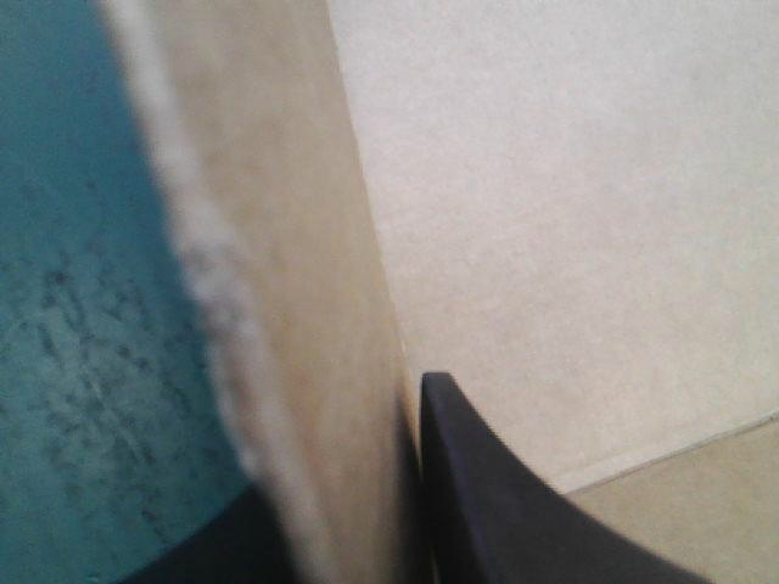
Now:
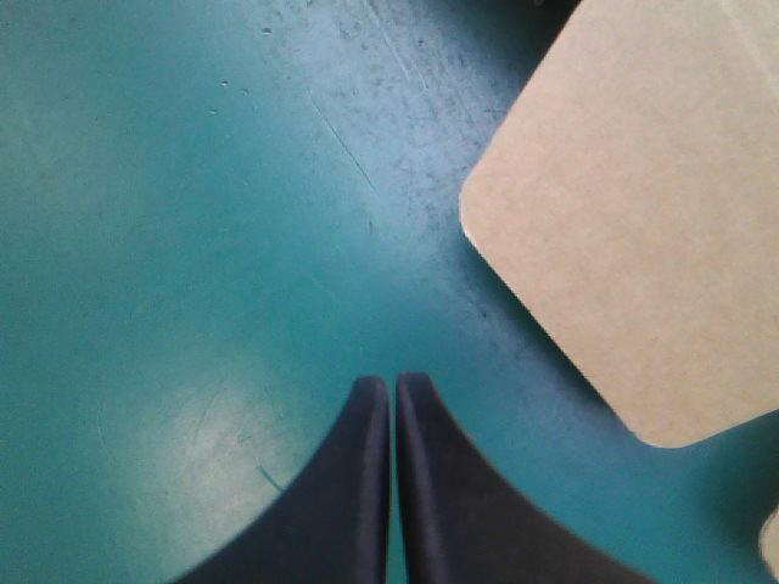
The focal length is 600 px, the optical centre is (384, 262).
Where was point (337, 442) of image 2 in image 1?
on the gripper
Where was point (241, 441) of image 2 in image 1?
out of view
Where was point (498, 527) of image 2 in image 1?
on the gripper
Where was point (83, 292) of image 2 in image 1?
out of view
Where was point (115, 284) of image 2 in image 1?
out of view
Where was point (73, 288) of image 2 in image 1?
out of view
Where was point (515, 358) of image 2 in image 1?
out of view
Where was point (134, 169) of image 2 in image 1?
out of view
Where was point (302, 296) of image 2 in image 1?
out of view
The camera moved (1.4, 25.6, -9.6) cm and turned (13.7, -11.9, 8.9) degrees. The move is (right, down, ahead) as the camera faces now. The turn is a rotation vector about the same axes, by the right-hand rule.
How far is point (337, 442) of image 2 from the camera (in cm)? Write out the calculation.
Match in image 1: it moves with the camera, so can't triangulate
Estimated depth ≈ 9.0 cm
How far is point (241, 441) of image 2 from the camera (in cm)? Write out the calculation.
Match in image 1: out of view, so can't triangulate
Estimated depth ≈ 26.4 cm
